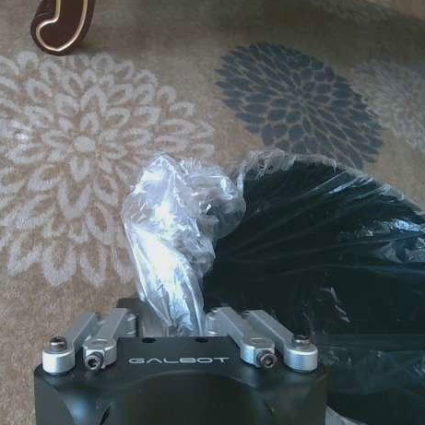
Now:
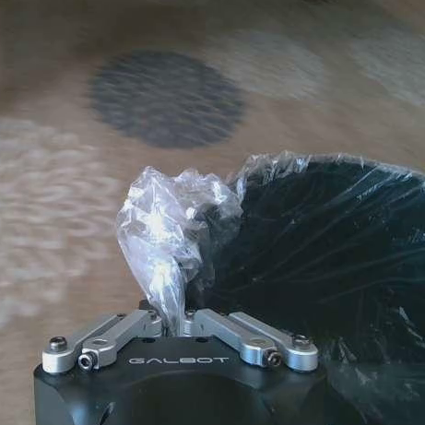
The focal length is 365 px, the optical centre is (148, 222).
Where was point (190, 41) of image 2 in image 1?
[339, 55]
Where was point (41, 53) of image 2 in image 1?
[183, 10]
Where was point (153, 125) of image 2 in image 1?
[279, 129]
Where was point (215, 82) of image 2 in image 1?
[355, 109]
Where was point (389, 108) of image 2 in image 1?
out of view
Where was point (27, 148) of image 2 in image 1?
[142, 102]
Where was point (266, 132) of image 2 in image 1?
[397, 184]
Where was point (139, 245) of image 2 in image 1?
moved
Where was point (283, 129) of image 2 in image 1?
[416, 188]
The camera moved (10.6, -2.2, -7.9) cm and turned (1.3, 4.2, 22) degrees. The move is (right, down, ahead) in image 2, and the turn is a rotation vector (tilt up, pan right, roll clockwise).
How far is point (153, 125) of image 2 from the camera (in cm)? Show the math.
In image 1: (279, 129)
Lens distortion: small
Without the rotation = (279, 129) rotated by (-1.3, -4.2, -22) degrees = (208, 103)
Parallax in x = 208 - 153 = 55 px
Pixels from centre = 208 - 148 = 60 px
Depth = (focal length * move right - pixels from centre * move ahead) / parallax = (365 * 10.6 - 60 * (-7.9)) / 55 = (3869 - (-474)) / 55 = 4343 / 55 = 79.0 cm
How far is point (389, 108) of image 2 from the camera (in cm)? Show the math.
In image 1: out of view, so can't triangulate
Depth by eye ≈ 91.9 cm
